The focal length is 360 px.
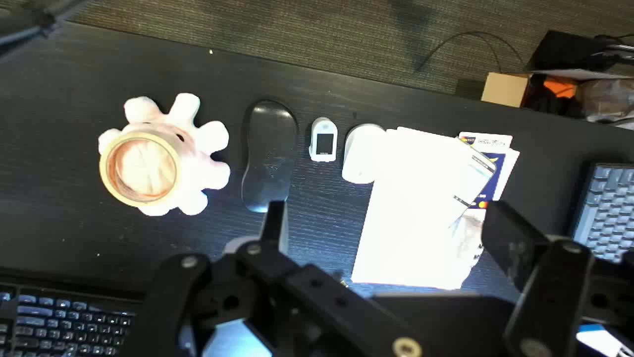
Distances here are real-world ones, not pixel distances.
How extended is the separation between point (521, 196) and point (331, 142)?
0.362 meters

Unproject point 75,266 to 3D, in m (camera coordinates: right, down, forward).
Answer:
(-0.388, 0.138, 0.579)

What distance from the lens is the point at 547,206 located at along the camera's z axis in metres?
0.649

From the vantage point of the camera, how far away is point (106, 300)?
571mm

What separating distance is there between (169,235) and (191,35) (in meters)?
0.796

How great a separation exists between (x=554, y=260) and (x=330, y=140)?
427mm

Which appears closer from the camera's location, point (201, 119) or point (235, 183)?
point (201, 119)

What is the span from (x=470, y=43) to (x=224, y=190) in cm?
107.6

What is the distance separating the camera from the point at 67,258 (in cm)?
57.3

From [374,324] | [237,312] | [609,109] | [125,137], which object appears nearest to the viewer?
[374,324]

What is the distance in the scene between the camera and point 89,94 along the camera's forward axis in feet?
1.610

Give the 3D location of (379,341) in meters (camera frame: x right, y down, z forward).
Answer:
(0.012, 0.032, 0.071)

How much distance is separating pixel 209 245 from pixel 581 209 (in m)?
0.636

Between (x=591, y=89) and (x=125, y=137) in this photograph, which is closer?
(x=125, y=137)

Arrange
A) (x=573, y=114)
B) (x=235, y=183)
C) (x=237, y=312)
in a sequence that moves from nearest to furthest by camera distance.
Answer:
(x=237, y=312)
(x=235, y=183)
(x=573, y=114)

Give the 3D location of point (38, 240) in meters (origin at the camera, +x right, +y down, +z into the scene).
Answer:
(-0.428, 0.092, 0.556)

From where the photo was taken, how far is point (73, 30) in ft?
1.516

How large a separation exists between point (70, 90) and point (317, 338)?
1.782ft

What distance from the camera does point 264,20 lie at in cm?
115.0

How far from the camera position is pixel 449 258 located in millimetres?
664

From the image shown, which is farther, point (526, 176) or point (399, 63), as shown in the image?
point (399, 63)

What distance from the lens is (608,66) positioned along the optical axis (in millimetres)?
1080

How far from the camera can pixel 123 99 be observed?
0.499 metres
